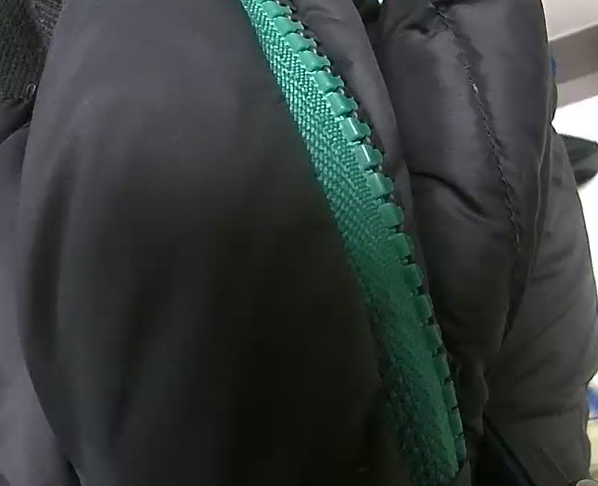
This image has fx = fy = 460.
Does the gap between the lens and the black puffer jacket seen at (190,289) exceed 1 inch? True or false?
True.
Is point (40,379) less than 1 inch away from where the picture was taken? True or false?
False.
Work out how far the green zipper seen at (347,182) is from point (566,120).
109.1 inches.
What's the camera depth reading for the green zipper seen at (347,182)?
2.6 inches.
